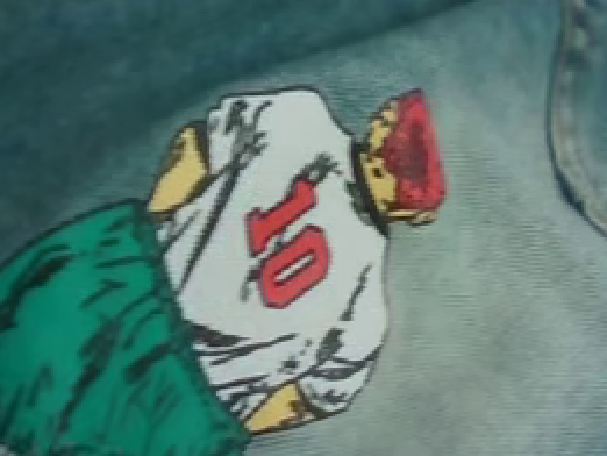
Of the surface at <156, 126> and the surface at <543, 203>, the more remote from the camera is the surface at <543, 203>.
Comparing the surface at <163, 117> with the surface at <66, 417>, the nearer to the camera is the surface at <66, 417>.
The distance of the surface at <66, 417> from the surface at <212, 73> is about 7.9 cm.
